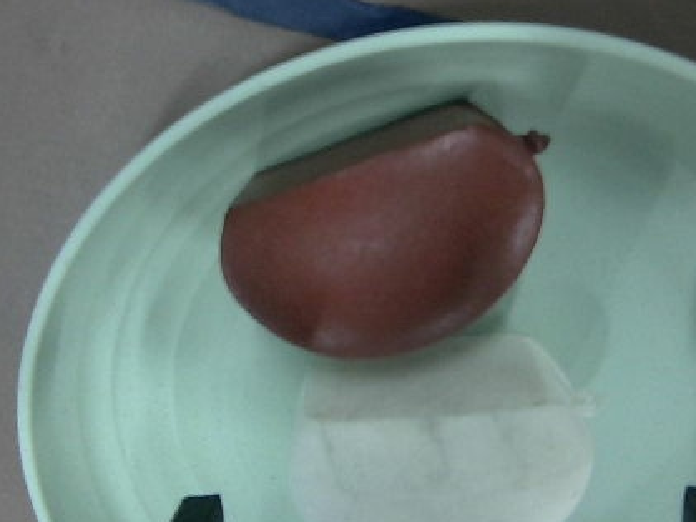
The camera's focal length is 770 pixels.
the spot at (68, 177) observed depth - 17.9 centimeters
the spot at (587, 384) depth from viewpoint - 19.0 centimeters
range the spot at (560, 394) to the spot at (587, 384) - 3.7 centimeters
the spot at (140, 283) z-depth - 17.6 centimeters
measured depth of the spot at (560, 394) - 15.7 centimeters
the spot at (238, 163) z-depth - 16.2 centimeters
